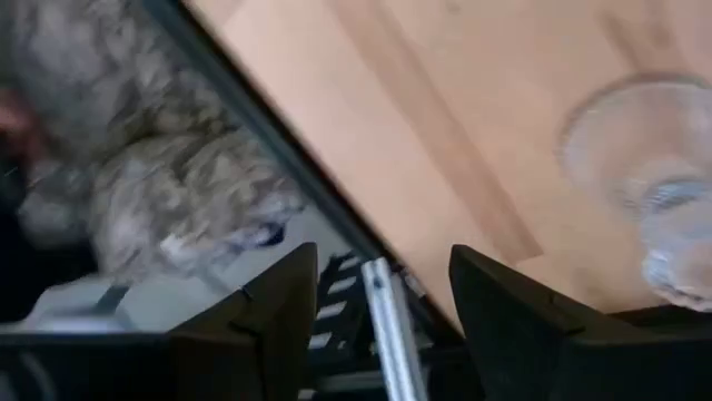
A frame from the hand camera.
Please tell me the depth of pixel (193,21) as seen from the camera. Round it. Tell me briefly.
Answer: About 22 cm from the camera.
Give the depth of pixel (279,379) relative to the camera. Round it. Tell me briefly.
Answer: Depth: 7 cm.
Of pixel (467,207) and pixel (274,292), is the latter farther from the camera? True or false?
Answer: False
